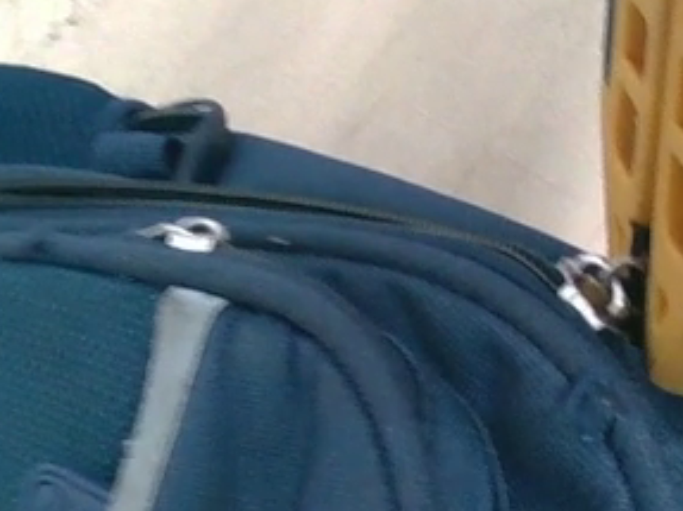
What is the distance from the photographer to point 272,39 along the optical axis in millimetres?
358

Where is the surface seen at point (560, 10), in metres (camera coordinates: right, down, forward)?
(0.079, -0.087, 0.337)

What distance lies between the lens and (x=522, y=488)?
108 millimetres

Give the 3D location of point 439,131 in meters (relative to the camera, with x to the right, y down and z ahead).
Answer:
(0.033, -0.041, 0.319)

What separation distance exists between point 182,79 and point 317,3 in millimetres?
59

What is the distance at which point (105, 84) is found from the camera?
36.3 centimetres

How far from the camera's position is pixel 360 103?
1.092 feet

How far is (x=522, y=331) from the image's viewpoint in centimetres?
11.1

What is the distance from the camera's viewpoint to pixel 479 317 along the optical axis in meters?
0.117

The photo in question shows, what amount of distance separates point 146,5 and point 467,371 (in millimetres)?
303

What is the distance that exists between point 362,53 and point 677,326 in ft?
0.874

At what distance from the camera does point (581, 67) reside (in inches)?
12.66

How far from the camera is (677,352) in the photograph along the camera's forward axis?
94 millimetres

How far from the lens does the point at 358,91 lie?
336mm

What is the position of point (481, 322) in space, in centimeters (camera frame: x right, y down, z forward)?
(1.8, 0.8, 11.6)
